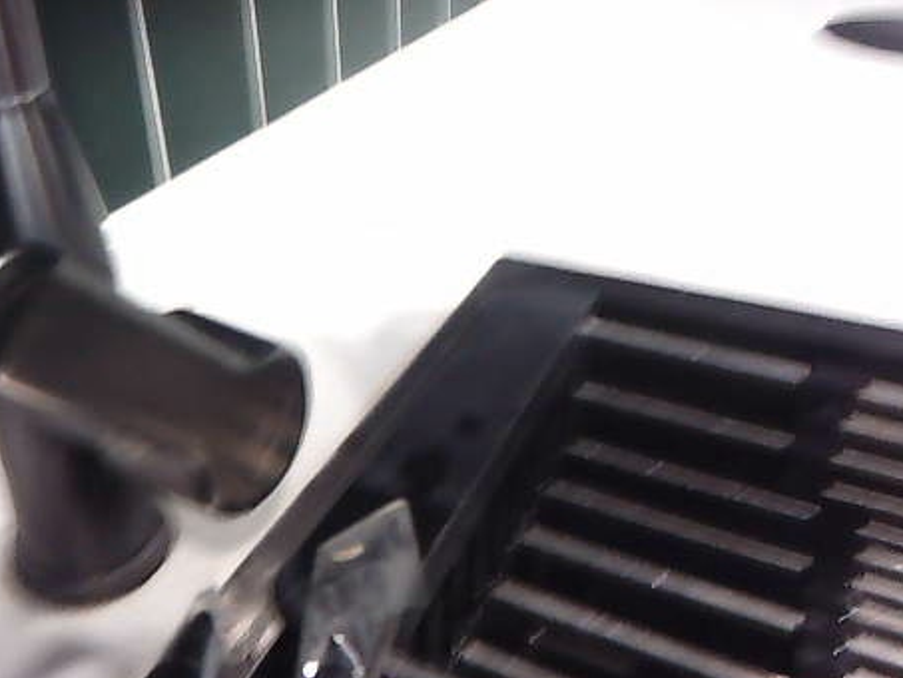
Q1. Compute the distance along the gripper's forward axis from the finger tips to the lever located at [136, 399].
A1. 0.070m

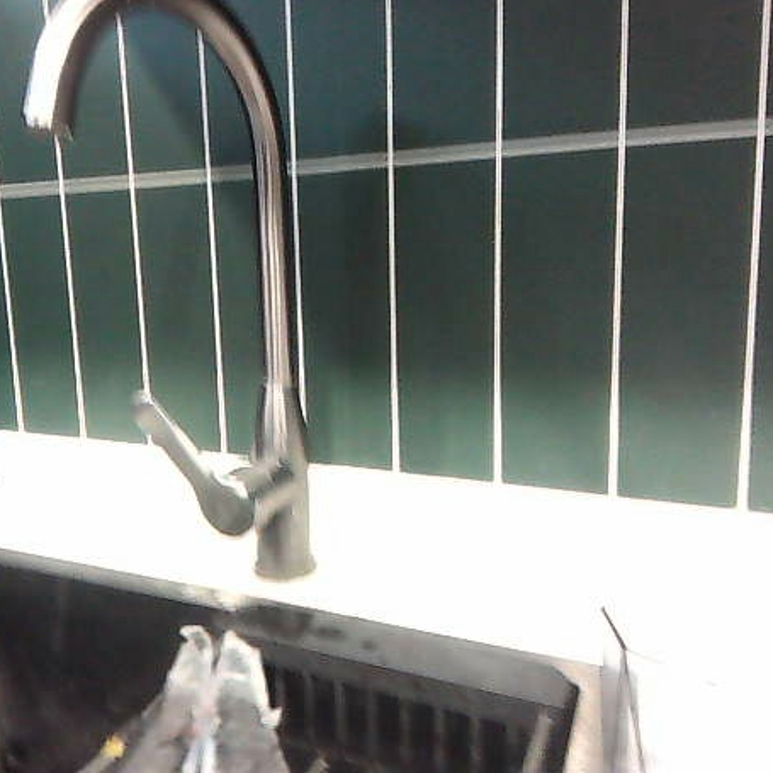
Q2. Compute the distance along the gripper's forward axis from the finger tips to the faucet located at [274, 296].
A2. 0.408m

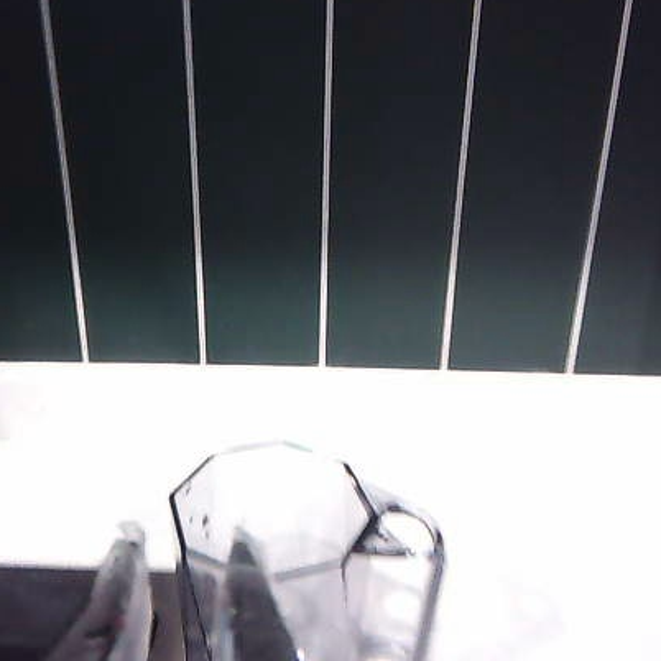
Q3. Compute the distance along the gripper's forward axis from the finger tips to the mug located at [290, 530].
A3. 0.131m

